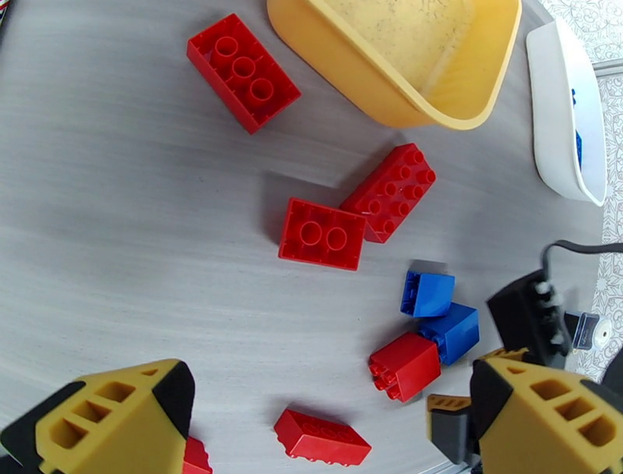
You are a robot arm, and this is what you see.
### Using screen coordinates where y increases downward, is the dy needed to move a cursor from the red lego near 312,438 to the red studded plastic brick near 245,76 positive or negative?
Negative

### If this photo were printed on thin paper, held up to a light and viewed from the back, on which side would the yellow tray near 413,63 be: left or right?
Left

